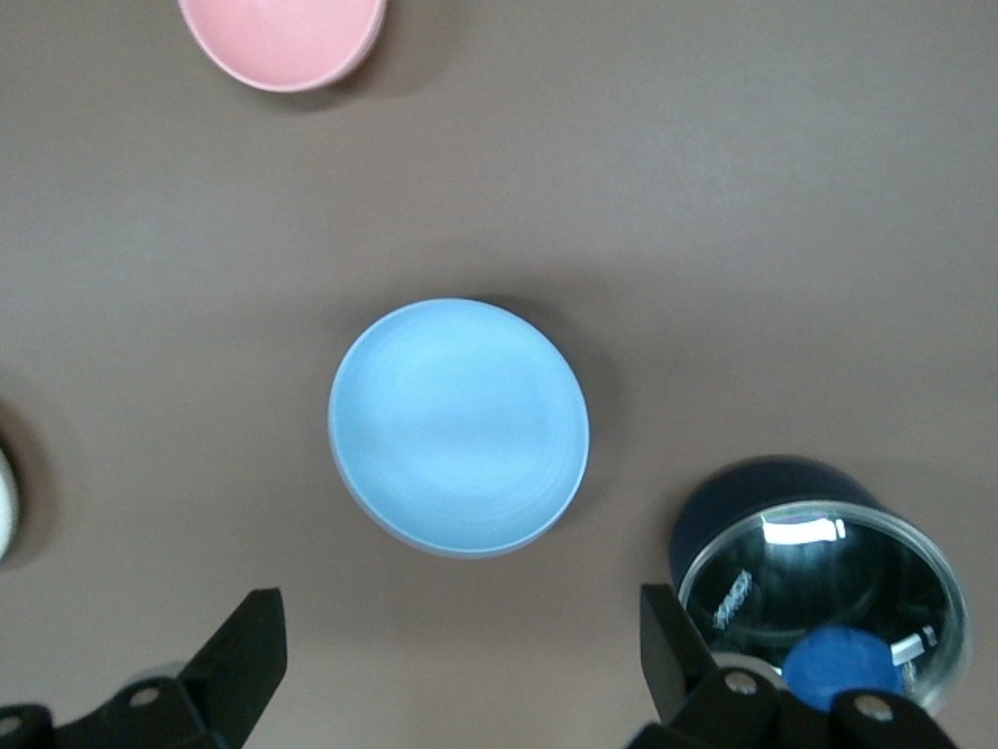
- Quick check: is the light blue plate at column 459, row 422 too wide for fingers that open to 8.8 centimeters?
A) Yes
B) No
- A) Yes
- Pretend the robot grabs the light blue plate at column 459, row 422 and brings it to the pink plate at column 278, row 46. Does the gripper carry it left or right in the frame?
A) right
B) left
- B) left
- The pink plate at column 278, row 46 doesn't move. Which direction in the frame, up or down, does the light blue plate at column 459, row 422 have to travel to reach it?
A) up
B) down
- A) up
